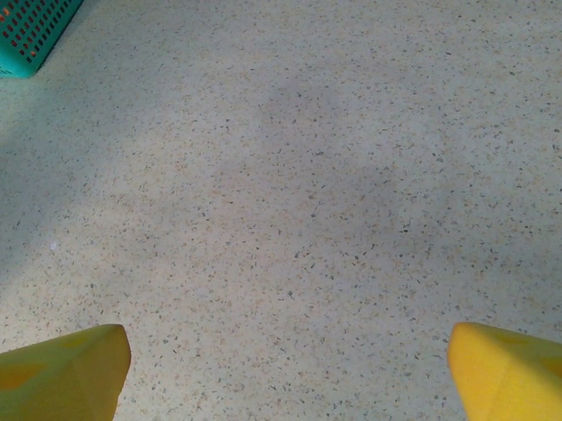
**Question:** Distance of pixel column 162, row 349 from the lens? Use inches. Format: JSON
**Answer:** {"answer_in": 11}

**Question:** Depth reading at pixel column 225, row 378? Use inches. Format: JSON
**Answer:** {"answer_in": 10}

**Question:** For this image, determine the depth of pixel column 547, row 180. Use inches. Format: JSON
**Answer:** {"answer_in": 10}

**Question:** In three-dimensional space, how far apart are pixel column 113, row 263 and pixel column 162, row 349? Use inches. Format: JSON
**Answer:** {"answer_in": 4}

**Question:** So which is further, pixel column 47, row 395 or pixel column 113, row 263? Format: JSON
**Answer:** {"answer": "pixel column 113, row 263"}

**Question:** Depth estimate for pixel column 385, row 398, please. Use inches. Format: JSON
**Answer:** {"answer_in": 9}

